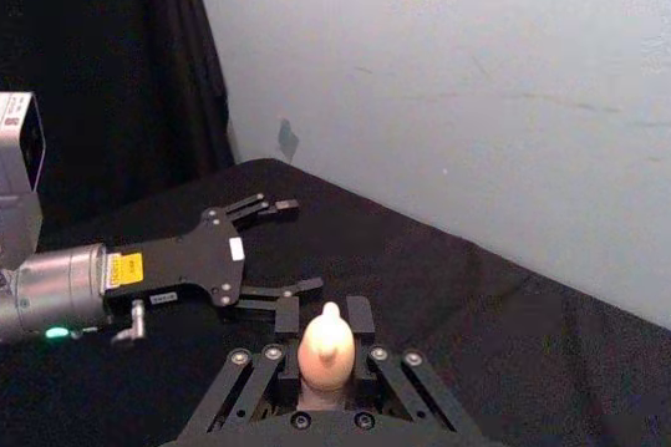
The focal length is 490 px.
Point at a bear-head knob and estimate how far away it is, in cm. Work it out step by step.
Pixel: (326, 340)
Opposite edges: (301, 342), (355, 353)
Apparent span = √((355 - 301)² + (353 - 342)²) = 55 px
Physical span ≈ 1.5 cm
Depth = focal length × physical span / apparent span = 490 × 1.5 / 55 = 13.4 cm
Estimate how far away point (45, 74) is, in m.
0.834
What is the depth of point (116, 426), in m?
0.383
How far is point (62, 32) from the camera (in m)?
0.837
